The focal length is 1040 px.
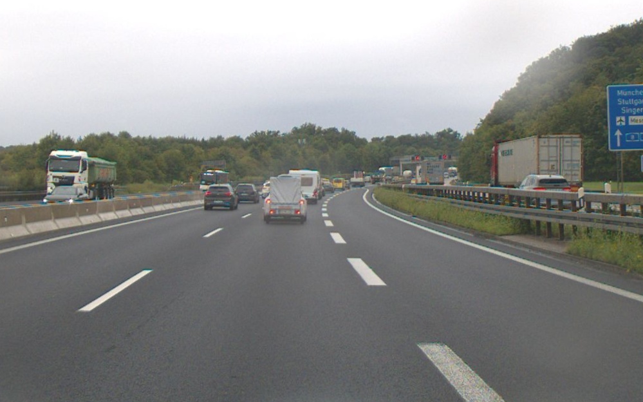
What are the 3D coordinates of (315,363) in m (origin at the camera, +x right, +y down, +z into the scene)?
(-0.06, 1.35, 9.10)

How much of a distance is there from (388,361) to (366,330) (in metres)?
2.22

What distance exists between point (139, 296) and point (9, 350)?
4757 millimetres

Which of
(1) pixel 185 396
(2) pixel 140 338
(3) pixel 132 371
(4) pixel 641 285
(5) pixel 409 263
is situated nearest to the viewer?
(1) pixel 185 396

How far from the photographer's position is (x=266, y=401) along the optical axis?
7.44 metres

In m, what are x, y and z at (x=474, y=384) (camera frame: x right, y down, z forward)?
(1.19, 1.36, 8.16)

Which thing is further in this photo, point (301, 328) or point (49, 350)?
point (301, 328)

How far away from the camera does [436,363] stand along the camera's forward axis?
905 centimetres

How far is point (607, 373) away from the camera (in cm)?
869

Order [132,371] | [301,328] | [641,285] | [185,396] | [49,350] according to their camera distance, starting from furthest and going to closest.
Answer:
[641,285] > [301,328] > [49,350] > [132,371] > [185,396]

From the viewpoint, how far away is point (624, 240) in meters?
19.7

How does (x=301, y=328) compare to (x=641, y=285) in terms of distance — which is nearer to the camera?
(x=301, y=328)

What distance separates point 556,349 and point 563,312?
10.2ft

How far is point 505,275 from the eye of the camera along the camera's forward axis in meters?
18.4

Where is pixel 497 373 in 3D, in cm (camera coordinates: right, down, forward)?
(145, 136, 865)

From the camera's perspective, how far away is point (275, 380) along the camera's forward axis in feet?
27.2

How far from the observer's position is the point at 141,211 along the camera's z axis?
160 feet

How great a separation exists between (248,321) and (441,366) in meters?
3.24

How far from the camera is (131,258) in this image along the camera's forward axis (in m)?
21.5

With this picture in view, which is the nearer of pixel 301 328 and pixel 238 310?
pixel 301 328

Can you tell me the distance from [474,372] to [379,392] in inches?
44.2

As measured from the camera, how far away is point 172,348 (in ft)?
32.5

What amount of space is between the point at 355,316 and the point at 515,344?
2.72 metres
